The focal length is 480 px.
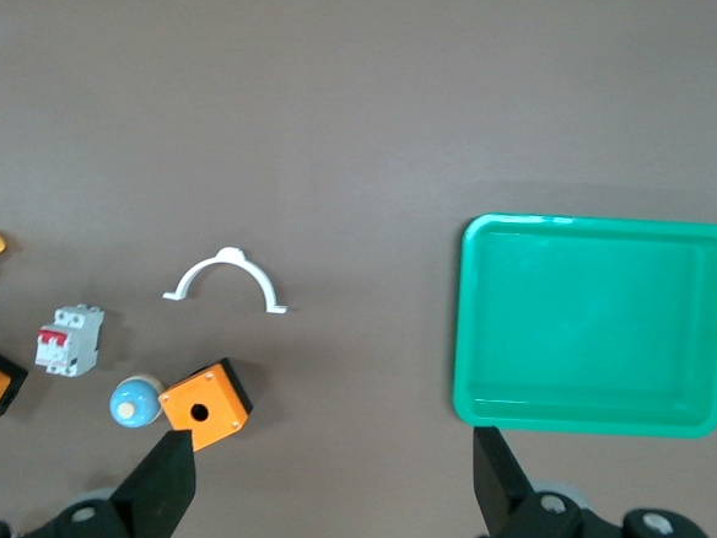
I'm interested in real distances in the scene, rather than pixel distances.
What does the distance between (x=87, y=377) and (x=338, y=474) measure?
0.349m

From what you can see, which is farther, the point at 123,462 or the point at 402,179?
the point at 123,462

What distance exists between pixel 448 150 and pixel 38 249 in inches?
21.01

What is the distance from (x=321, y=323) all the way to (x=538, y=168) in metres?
0.332

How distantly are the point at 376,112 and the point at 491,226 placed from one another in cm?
19.8

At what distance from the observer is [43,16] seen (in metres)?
0.582

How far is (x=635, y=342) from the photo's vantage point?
23.42 inches

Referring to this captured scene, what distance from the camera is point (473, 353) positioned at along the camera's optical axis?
600mm

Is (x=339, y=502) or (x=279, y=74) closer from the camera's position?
(x=279, y=74)

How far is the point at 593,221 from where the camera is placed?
0.560 m

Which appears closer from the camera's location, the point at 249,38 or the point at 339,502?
the point at 249,38

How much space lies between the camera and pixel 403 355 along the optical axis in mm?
605

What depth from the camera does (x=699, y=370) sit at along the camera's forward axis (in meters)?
0.585

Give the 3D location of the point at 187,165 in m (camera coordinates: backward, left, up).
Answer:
(-0.592, 0.213, 0.129)

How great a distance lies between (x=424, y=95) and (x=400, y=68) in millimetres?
43

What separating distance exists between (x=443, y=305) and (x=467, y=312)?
0.114 ft

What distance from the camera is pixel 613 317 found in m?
0.593

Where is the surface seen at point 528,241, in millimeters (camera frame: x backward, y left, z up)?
(-589, -212, 35)

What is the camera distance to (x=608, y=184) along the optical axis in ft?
1.903

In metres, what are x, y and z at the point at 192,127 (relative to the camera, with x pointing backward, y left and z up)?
(-0.588, 0.206, 0.176)

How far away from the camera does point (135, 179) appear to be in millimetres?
595
